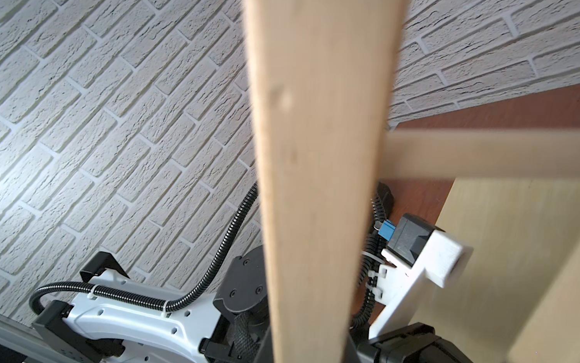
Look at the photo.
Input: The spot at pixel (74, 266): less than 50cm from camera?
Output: no
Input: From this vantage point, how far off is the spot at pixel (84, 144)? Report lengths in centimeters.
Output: 66.5cm
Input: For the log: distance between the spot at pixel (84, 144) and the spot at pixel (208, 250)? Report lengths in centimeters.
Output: 39.1cm
